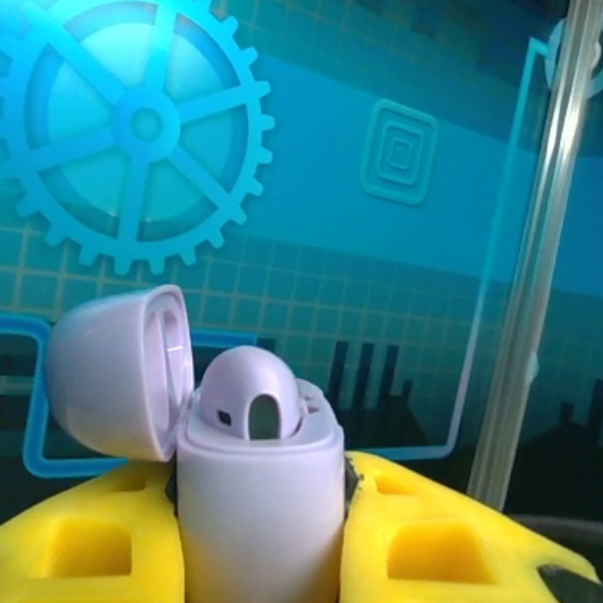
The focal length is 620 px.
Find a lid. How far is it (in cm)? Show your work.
Position in the image: (118, 350)
Endpoints: (111, 297), (129, 457)
Size in the image = √((129 - 111)² + (457 - 297)²) = 161 px
Real size ≈ 1.9 cm
Distance from the camera = focal length × real size / size in the image = 620 × 1.9 / 161 = 7.3 cm
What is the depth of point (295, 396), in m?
0.07
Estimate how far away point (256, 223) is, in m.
0.68
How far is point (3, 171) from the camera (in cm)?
53.7
